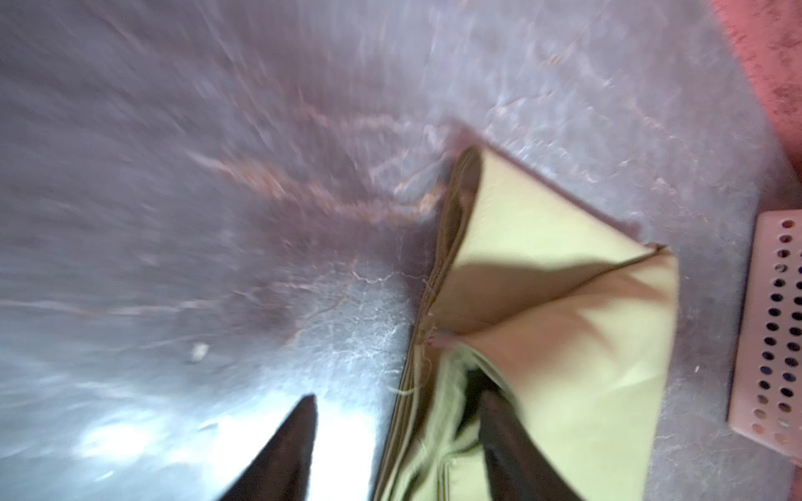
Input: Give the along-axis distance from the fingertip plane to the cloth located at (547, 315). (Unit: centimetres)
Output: 4 cm.
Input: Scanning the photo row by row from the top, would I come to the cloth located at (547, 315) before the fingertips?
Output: Yes.
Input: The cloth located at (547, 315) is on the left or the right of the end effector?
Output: Right.
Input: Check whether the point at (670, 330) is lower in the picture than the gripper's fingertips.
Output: No.
